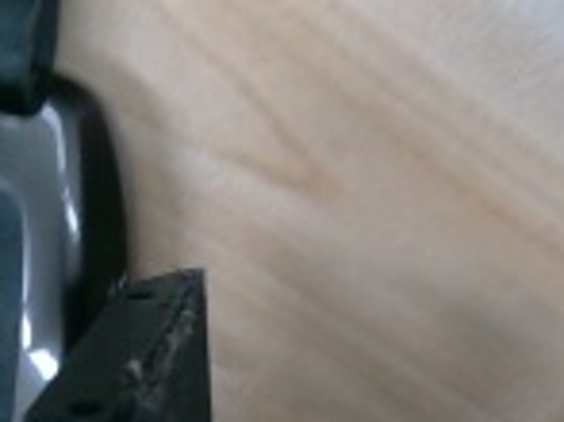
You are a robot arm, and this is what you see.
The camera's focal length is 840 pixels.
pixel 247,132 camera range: 11.9 centimeters
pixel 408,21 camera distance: 11.6 centimeters
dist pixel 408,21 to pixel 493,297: 4.1 centimeters
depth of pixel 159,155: 12.0 centimeters
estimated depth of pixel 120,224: 10.9 centimeters
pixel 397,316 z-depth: 12.0 centimeters
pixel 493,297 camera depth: 11.9 centimeters
